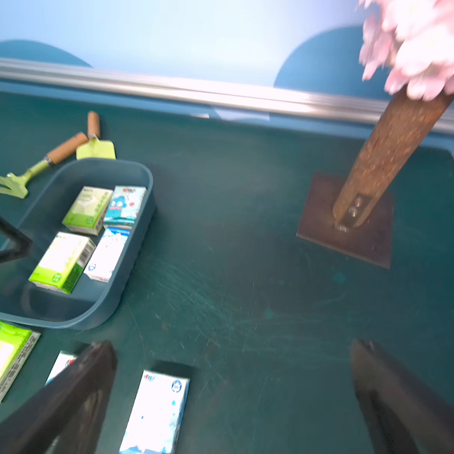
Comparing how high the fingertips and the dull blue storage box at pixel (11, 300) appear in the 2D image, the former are lower.
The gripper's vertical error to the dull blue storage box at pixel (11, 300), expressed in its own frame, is 16.1cm down.
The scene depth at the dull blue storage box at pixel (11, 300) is 34.2cm.
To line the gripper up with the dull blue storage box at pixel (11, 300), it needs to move 29.2cm left.
